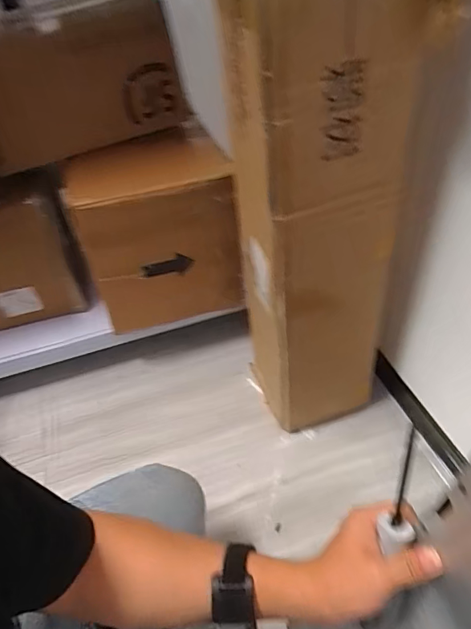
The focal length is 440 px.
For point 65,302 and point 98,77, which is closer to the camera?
point 98,77

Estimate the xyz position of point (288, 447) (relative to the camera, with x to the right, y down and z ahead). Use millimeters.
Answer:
(115, 288, 943)

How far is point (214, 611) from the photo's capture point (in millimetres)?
368

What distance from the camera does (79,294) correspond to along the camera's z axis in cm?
97.0

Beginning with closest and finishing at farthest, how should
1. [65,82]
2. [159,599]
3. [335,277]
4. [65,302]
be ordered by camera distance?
[159,599], [335,277], [65,82], [65,302]

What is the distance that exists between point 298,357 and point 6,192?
636mm

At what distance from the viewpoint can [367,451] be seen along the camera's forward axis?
91.8 centimetres

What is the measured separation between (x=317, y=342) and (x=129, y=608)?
553 mm

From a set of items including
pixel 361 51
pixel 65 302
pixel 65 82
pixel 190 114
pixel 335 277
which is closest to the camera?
pixel 361 51

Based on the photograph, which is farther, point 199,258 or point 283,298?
point 199,258

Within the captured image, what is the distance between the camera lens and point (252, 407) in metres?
1.007

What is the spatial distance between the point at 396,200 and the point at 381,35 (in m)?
0.204

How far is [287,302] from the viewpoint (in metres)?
0.743

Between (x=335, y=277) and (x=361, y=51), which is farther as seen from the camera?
(x=335, y=277)

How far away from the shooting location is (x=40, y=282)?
3.095ft

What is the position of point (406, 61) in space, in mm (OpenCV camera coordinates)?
(192, -283, 489)

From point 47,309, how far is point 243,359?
47.8 centimetres

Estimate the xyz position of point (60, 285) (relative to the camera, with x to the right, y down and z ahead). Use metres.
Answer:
(-0.380, -0.064, 0.948)

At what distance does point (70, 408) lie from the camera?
1028 mm

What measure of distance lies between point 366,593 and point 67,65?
850 mm

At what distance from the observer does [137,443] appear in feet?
3.155

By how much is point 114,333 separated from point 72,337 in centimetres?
9.8

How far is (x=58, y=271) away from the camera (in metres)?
0.922
